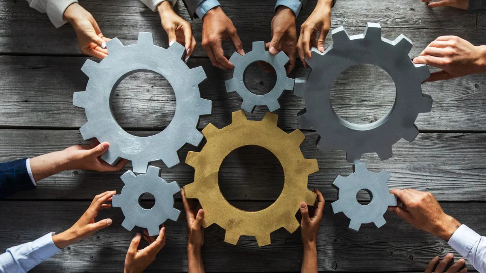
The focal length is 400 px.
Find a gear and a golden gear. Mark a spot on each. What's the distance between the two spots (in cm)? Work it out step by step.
Gear: pixel (350, 58), depth ≈ 84.6 cm
Golden gear: pixel (266, 141), depth ≈ 90.3 cm
Offset across the image ≈ 25.1 cm
Depth offset = 90.3 - 84.6 = 5.7 cm
Distance = √(offset across the image² + depth offset²) = √(25.1² + 5.7²) = 25.7 cm
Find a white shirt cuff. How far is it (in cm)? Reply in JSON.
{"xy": [463, 240], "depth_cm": 91.4}
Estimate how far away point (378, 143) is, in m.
0.891
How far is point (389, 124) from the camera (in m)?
0.881
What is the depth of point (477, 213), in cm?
103.1
